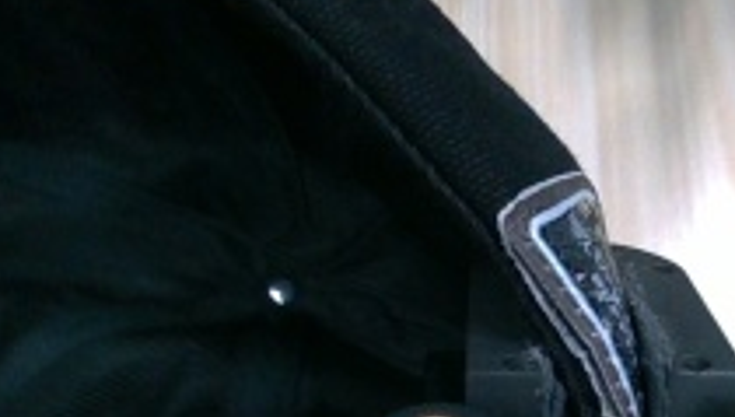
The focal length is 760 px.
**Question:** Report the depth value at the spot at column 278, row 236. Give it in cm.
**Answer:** 19.3 cm.

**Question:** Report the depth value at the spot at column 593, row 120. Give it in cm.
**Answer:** 21.3 cm.

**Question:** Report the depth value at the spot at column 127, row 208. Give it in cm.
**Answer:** 20.5 cm.

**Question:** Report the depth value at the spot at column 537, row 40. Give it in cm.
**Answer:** 22.7 cm.

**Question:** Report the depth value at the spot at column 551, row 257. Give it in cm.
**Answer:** 7.8 cm.

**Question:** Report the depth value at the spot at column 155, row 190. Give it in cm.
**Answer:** 20.4 cm.

